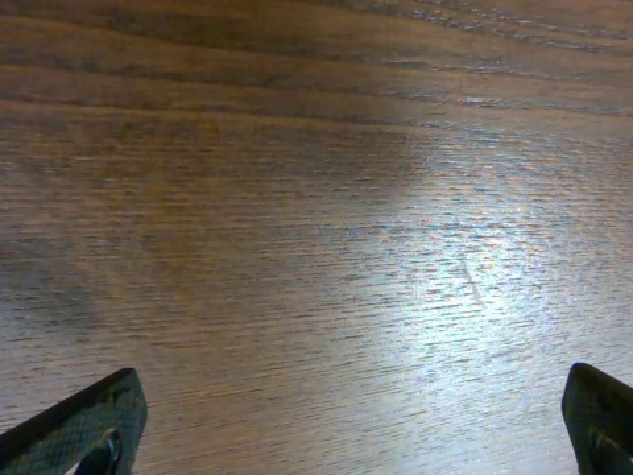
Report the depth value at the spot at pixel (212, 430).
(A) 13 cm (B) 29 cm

(A)

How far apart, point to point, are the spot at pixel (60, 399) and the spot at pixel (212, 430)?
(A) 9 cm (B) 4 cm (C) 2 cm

(B)

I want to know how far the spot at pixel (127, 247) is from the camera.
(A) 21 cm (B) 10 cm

(B)

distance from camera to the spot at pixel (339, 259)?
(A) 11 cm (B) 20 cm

(A)

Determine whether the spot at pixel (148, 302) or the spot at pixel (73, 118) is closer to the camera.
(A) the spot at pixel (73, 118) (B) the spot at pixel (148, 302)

(A)

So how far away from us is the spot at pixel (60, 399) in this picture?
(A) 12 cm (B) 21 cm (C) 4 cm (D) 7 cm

(A)

